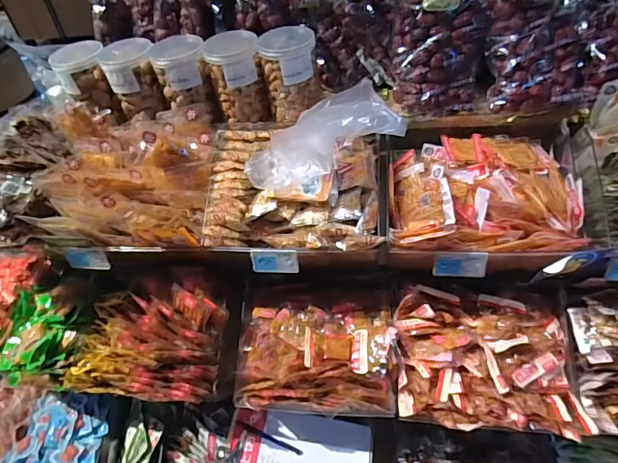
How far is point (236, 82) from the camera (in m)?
0.75
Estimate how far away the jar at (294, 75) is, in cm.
77.0
